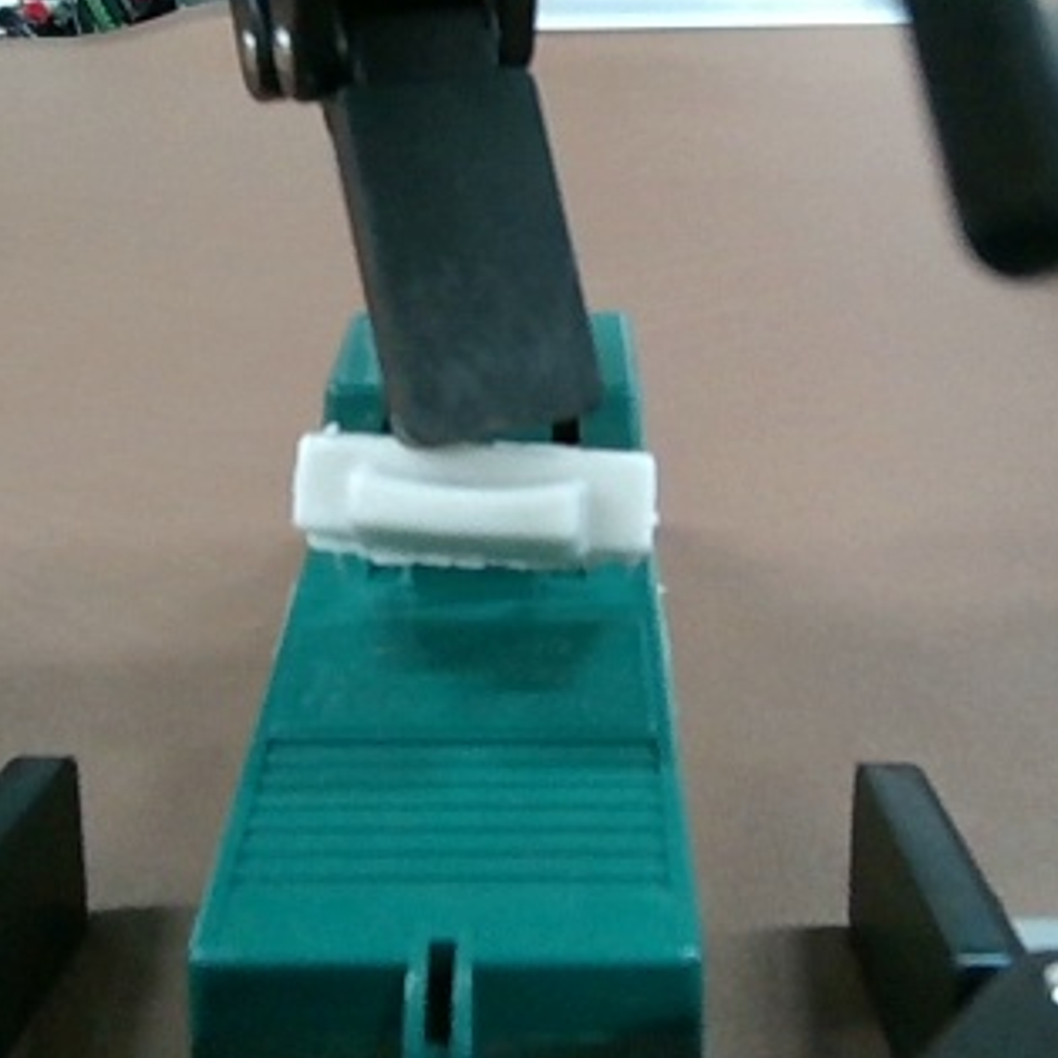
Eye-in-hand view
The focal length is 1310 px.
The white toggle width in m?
0.014

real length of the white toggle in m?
0.042

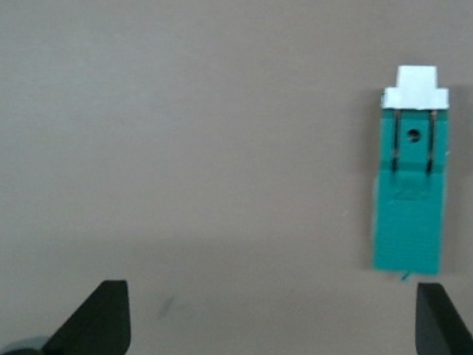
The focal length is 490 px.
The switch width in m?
0.043

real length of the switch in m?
0.135

